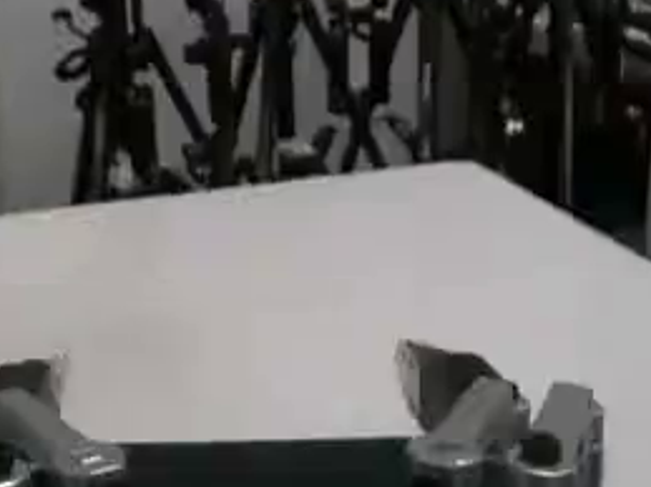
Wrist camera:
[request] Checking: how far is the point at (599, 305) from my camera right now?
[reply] 0.53 meters
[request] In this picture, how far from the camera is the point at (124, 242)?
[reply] 0.64 meters
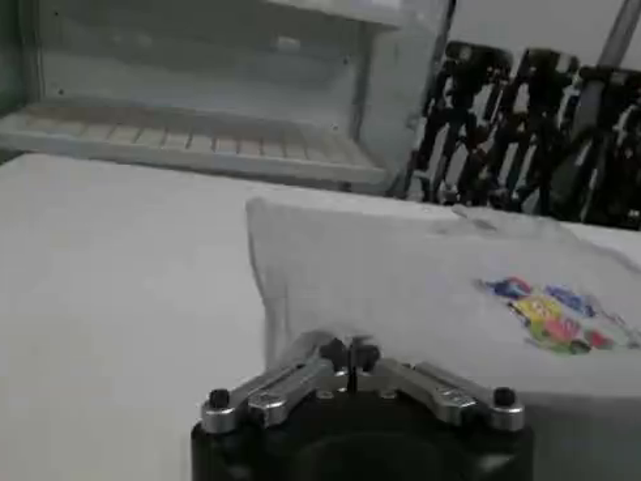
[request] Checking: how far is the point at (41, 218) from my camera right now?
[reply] 0.47 meters
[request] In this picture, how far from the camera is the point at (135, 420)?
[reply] 0.26 meters
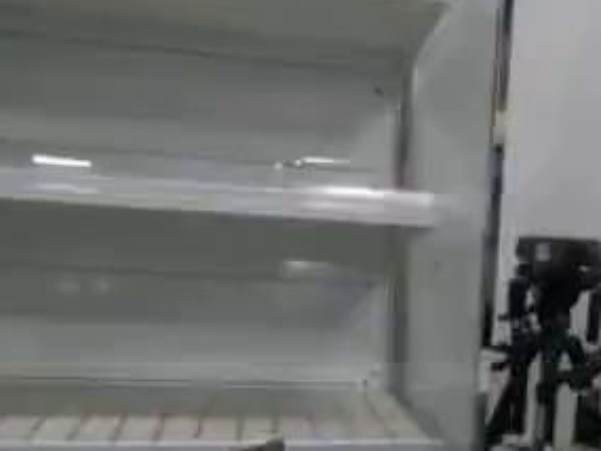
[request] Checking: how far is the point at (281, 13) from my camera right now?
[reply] 1.27 meters
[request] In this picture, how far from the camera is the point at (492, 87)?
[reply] 0.95 meters
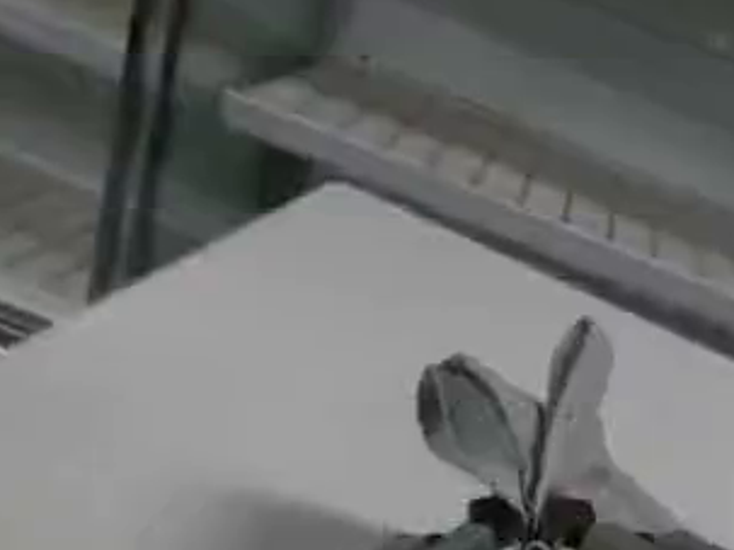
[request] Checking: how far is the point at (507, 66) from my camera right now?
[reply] 1.23 meters
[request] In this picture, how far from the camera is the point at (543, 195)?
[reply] 1.00 meters
